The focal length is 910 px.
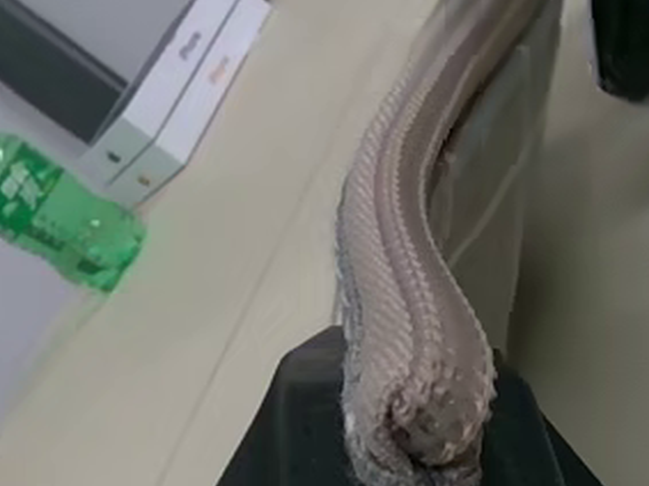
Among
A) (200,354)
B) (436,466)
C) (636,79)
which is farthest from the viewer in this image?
(200,354)

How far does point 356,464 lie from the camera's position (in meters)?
0.065

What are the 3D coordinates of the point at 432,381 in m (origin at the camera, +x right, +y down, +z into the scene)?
(0.008, 0.010, 0.064)

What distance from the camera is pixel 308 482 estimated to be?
6.5 cm

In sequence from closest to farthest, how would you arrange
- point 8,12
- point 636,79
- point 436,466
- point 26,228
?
1. point 436,466
2. point 636,79
3. point 26,228
4. point 8,12

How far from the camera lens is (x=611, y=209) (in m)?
0.189

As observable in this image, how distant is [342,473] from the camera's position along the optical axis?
0.218 ft

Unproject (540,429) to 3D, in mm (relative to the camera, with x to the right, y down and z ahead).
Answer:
(17, 15, 72)

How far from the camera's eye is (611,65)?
15.9 cm

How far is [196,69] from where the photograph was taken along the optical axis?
642 mm

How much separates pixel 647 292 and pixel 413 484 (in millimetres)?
113

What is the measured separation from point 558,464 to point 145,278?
46.9cm

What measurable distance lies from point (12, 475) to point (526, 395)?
48.6 cm

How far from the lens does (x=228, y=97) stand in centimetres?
64.0

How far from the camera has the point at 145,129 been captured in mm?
608

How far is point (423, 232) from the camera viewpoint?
8.0 cm

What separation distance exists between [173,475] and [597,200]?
182 mm

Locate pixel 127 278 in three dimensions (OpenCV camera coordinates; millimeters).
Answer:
(-123, 22, 562)

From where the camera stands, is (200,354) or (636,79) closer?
(636,79)

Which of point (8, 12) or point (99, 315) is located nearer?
point (99, 315)

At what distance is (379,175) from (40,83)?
974mm

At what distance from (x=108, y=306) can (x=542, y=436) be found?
50.8 centimetres

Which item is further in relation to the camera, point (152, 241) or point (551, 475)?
point (152, 241)
